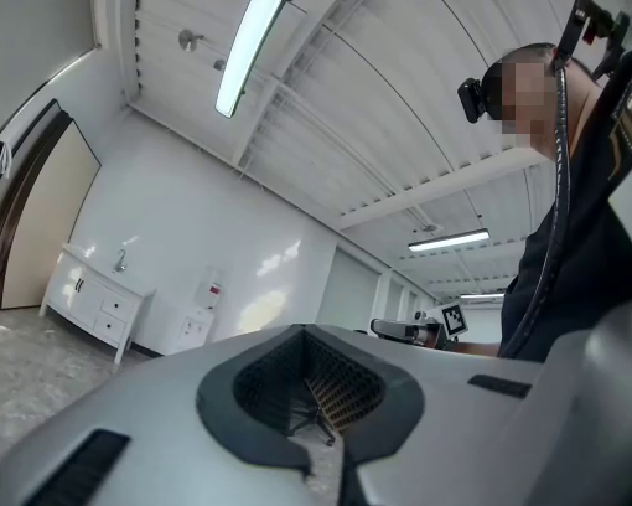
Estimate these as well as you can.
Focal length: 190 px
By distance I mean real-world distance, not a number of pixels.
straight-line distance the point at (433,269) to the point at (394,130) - 3.76 m
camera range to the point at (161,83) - 1.32 m
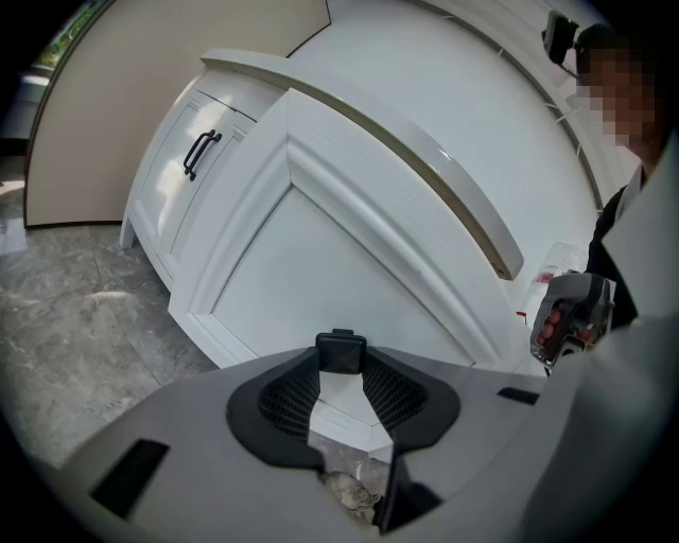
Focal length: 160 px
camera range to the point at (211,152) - 0.24 m
